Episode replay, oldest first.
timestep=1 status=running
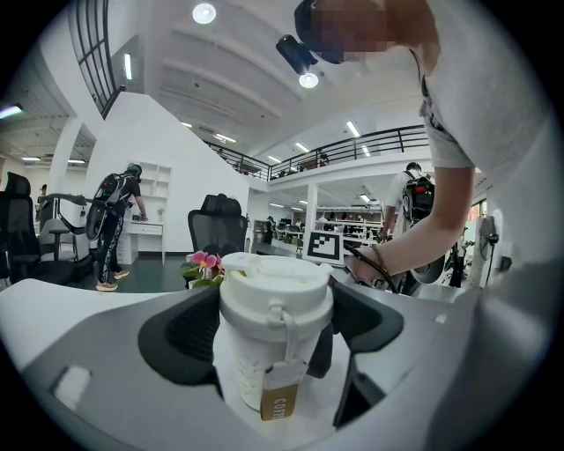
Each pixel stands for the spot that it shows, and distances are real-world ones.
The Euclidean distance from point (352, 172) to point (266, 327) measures 3.98 meters.
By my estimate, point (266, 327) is 0.06 meters from the camera.
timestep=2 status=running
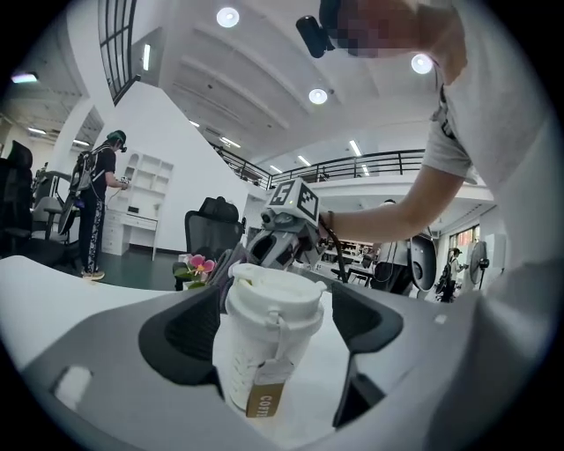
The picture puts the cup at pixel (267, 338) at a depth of 0.08 meters.
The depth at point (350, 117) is 3.97 meters.
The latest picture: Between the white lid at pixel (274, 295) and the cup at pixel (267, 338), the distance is 0.03 meters.
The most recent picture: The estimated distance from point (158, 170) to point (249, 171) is 4.07 meters.
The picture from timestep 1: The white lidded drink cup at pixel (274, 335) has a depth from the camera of 0.06 meters.
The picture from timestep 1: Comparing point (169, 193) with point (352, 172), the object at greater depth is point (352, 172).
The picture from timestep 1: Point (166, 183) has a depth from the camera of 2.18 meters.
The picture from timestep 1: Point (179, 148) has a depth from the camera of 2.21 meters.
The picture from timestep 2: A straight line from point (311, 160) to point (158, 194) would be 7.35 meters long.
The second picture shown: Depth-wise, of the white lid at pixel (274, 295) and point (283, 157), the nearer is the white lid at pixel (274, 295).
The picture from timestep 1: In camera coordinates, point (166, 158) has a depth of 2.08 meters.
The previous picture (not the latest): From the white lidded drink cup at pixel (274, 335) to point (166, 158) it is 3.33 meters.
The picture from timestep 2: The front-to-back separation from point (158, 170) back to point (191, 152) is 0.47 meters.
